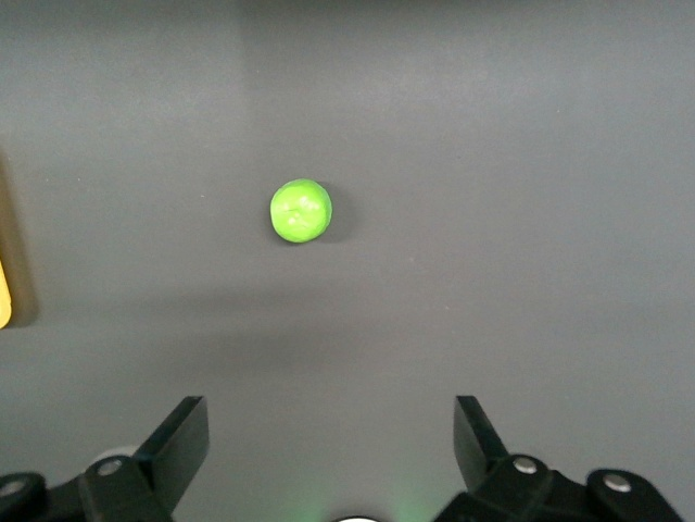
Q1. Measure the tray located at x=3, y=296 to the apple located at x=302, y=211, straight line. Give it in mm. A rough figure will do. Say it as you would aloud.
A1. Four hundred thirty-nine millimetres.

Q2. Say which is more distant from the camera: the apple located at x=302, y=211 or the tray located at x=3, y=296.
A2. The tray.

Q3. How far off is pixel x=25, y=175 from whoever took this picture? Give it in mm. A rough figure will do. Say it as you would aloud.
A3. Five hundred fifty-one millimetres.

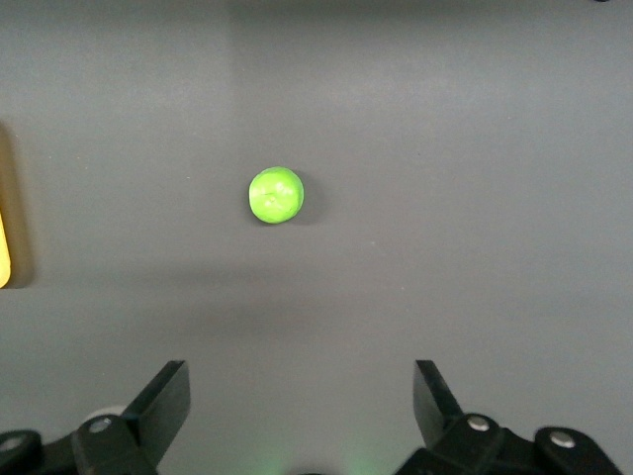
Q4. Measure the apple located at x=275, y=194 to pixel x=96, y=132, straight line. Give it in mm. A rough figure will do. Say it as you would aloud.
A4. Two hundred ninety millimetres.

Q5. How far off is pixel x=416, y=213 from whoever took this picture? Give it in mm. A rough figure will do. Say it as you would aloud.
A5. Five hundred seventy-one millimetres.

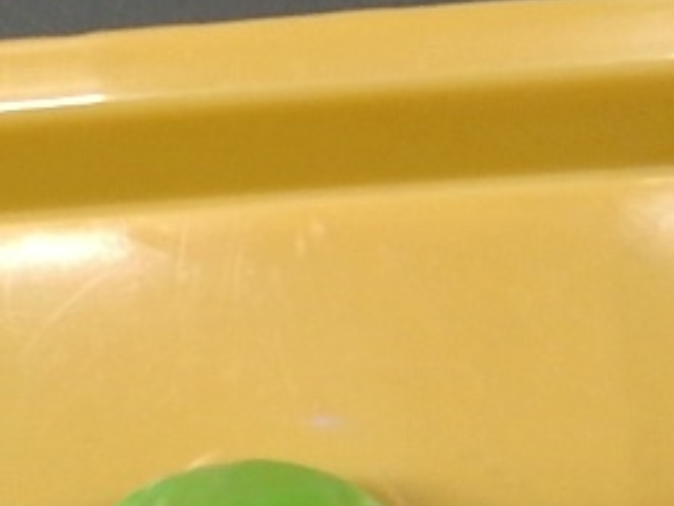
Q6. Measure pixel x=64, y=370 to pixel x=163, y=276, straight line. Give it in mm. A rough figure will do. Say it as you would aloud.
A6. Twenty-six millimetres.

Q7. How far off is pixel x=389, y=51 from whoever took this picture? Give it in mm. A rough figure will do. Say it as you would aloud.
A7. One hundred seventy-seven millimetres.

